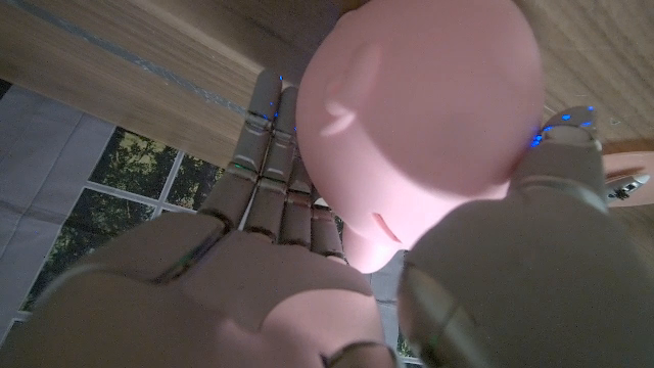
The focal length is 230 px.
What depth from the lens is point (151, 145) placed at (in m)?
0.45

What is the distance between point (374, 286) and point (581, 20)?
0.60 metres

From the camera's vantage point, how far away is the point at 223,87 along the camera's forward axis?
0.726 ft

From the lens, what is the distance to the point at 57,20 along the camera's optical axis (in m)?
0.20

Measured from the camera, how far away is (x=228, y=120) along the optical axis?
0.918ft

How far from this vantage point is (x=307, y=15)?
13.5cm

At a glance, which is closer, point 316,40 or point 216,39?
point 316,40

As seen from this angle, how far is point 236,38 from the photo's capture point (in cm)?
16.3

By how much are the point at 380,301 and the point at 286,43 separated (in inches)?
24.08

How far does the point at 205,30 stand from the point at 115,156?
1.320 ft

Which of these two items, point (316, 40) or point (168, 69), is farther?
point (168, 69)

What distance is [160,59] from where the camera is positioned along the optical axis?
0.21 metres

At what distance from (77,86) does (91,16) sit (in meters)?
0.20

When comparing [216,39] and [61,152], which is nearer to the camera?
[216,39]

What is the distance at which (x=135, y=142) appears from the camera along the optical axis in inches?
17.17

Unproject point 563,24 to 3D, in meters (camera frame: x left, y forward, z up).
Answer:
(-0.107, 0.105, 0.071)

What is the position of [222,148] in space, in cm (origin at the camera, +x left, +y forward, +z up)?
(17.9, 37.8, 6.6)
